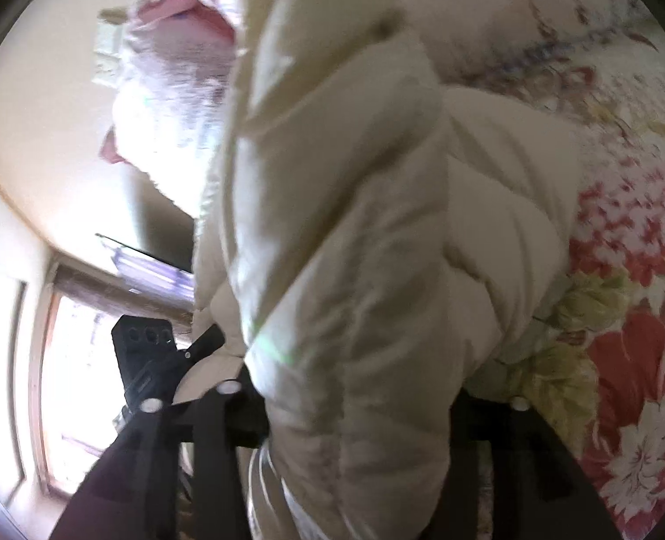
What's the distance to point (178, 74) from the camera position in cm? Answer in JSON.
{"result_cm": 18.5}
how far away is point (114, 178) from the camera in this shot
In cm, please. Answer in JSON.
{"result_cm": 53.6}
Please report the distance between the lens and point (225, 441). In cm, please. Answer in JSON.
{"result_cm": 5.4}
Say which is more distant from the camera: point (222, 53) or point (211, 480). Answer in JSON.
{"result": "point (222, 53)"}
